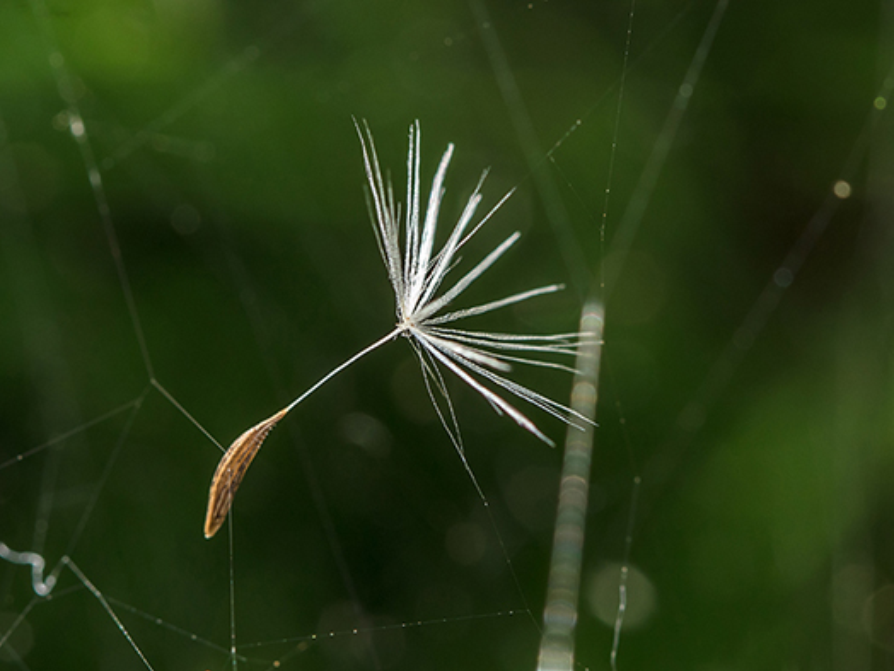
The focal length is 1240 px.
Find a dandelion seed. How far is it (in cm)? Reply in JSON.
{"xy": [427, 316], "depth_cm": 4.1}
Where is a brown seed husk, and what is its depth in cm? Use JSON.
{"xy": [234, 472], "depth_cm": 3.8}
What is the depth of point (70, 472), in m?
0.061
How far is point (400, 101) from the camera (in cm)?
6.2
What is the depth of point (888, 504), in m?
0.062
